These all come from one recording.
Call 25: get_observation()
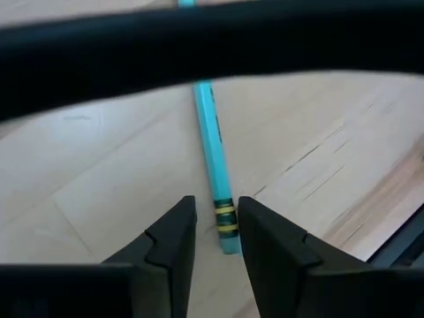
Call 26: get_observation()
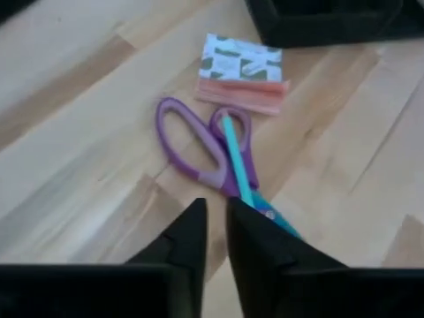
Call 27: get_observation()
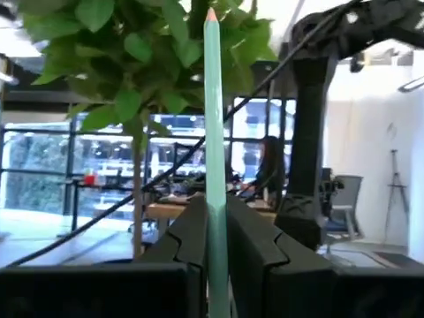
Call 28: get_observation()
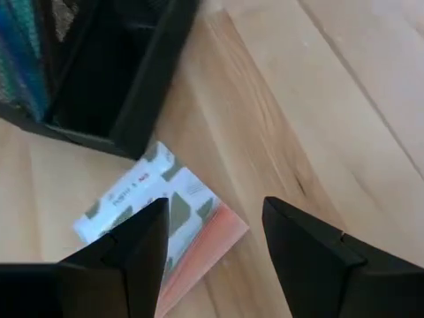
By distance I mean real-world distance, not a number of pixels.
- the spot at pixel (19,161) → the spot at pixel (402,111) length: 25.1 centimeters.
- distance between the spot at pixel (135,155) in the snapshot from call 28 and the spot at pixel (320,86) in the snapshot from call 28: 11.8 centimeters.
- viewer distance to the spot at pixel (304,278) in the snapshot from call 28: 7.6 centimeters.
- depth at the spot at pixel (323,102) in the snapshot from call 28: 17.0 centimeters.
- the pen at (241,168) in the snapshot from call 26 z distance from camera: 21.6 centimeters.
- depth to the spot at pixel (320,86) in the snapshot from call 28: 17.4 centimeters.
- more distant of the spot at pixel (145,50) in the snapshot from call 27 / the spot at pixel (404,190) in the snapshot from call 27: The spot at pixel (404,190) in the snapshot from call 27.
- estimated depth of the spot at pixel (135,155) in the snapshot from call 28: 17.5 centimeters.
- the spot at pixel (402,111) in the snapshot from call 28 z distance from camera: 15.9 centimeters.
